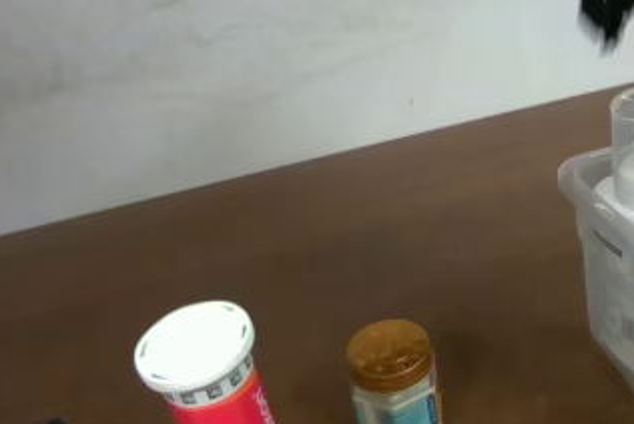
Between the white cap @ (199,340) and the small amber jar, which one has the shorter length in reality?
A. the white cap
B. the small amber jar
A.
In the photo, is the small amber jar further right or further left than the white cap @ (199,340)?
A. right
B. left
A.
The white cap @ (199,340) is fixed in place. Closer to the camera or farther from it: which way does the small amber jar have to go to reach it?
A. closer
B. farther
A.
